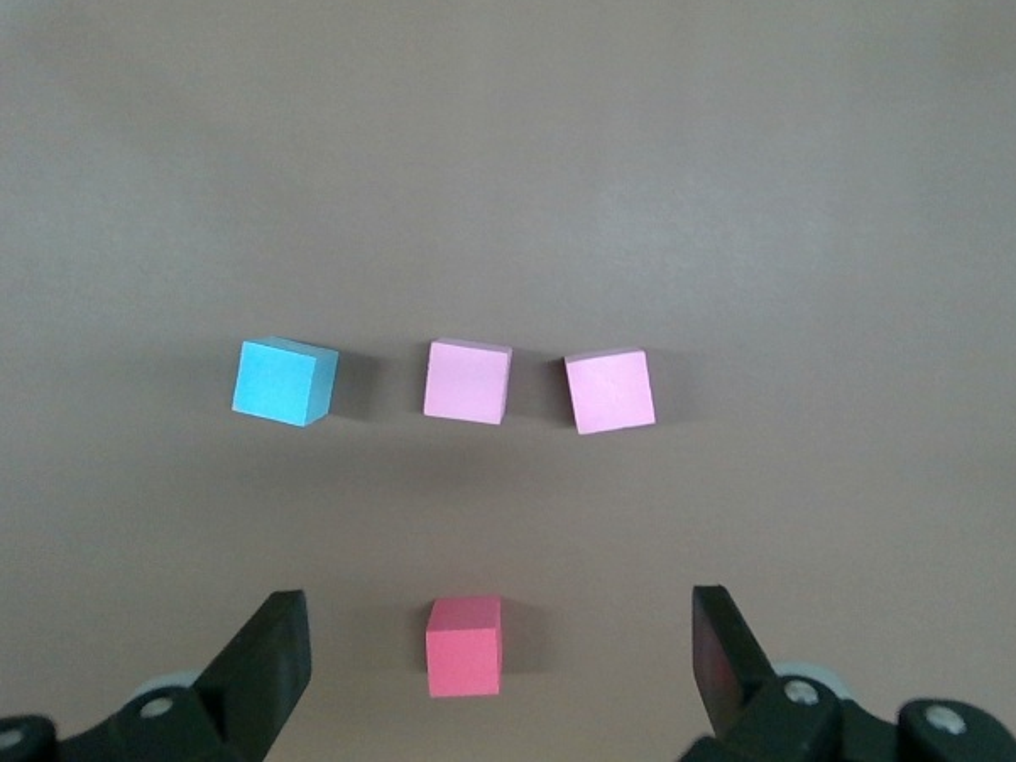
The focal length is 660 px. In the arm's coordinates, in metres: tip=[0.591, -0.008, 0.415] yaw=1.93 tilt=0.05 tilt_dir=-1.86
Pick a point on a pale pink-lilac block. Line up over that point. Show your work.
Pale pink-lilac block: at (467, 372)
Where the gripper would land: (547, 385)
Gap right in the image ~ -0.061 m
Gap up in the image ~ 0.019 m
Image right, in the arm's axes = (cos(yaw), sin(yaw)) = (cos(1.93), sin(1.93)) = (-0.352, 0.936)
Image up, in the arm's axes = (-sin(yaw), cos(yaw)) = (-0.936, -0.352)
Move = gap right * image right + gap up * image up = -0.061 * (-0.352, 0.936) + 0.019 * (-0.936, -0.352) = (0.004, -0.064) m
New position = tip + move = (0.591, -0.008) + (0.004, -0.064) = (0.595, -0.072) m
Distance to move = sqrt(0.004**2 + (-0.064)**2) = 0.064 m
Lined up already (within 0.02 m)? 0.064 >= 0.02, so no
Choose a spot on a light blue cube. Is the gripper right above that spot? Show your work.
Light blue cube: at (283, 374)
Where the gripper would land: (547, 385)
Gap right in the image ~ -0.209 m
Gap up in the image ~ 0.020 m
Image right, in the arm's axes = (cos(yaw), sin(yaw)) = (cos(1.93), sin(1.93)) = (-0.352, 0.936)
Image up, in the arm's axes = (-sin(yaw), cos(yaw)) = (-0.936, -0.352)
Move = gap right * image right + gap up * image up = -0.209 * (-0.352, 0.936) + 0.020 * (-0.936, -0.352) = (0.055, -0.203) m
New position = tip + move = (0.591, -0.008) + (0.055, -0.203) = (0.646, -0.211) m
Distance to move = sqrt(0.055**2 + (-0.203)**2) = 0.210 m
Lined up (within 0.02 m)? 0.210 >= 0.02, so no
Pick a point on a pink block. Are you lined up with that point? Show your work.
Pink block: at (464, 636)
Where the gripper would land: (547, 385)
Gap right in the image ~ -0.071 m
Gap up in the image ~ -0.203 m
Image right, in the arm's axes = (cos(yaw), sin(yaw)) = (cos(1.93), sin(1.93)) = (-0.352, 0.936)
Image up, in the arm's axes = (-sin(yaw), cos(yaw)) = (-0.936, -0.352)
Move = gap right * image right + gap up * image up = -0.071 * (-0.352, 0.936) + (-0.203) * (-0.936, -0.352) = (0.215, 0.005) m
New position = tip + move = (0.591, -0.008) + (0.215, 0.005) = (0.806, -0.003) m
Distance to move = sqrt(0.215**2 + 0.005**2) = 0.215 m
Lined up (within 0.02 m)? 0.215 >= 0.02, so no
